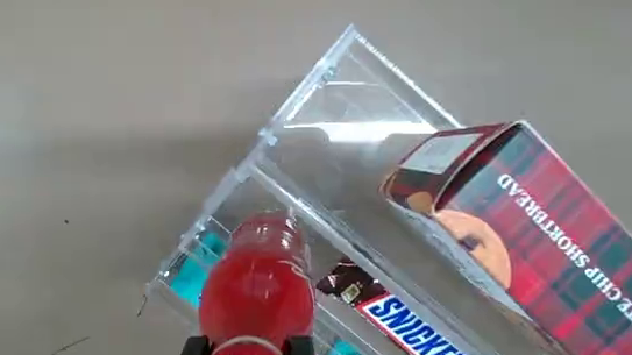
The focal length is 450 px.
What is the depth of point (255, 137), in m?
0.370
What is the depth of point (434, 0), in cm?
35.5
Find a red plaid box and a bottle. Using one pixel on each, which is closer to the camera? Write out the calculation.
Red plaid box: pixel (499, 190), depth ≈ 14.1 cm
Bottle: pixel (258, 293), depth ≈ 17.3 cm
Depths: 14.1 < 17.3
Closer to the camera: red plaid box
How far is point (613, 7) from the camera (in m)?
0.355
